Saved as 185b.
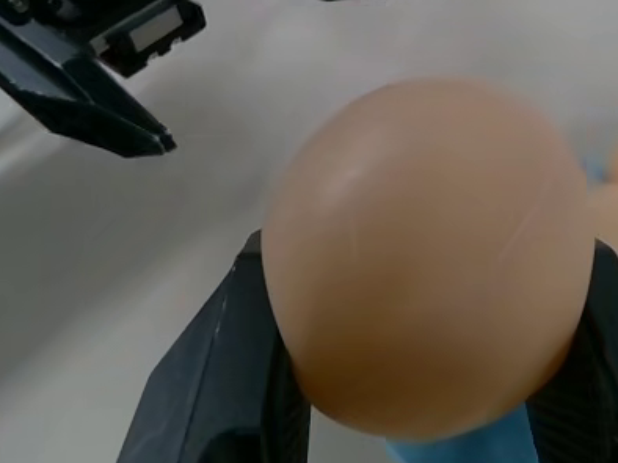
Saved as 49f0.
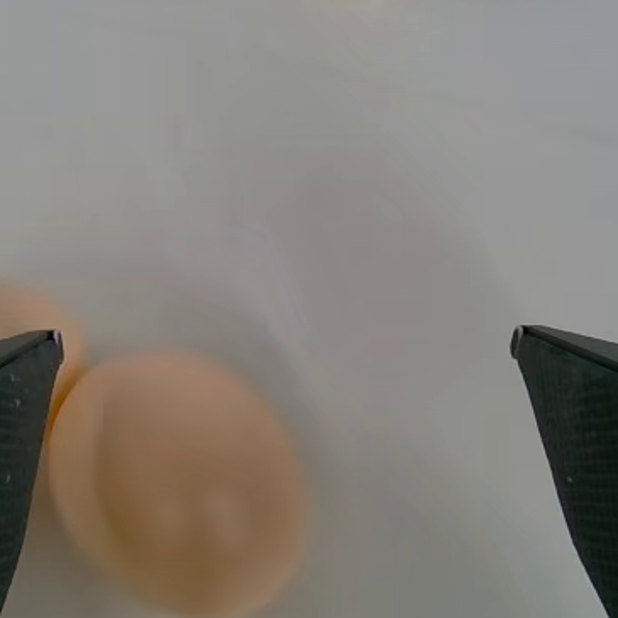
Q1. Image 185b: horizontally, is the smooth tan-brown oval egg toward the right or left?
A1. right

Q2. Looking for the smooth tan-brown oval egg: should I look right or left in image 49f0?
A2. left

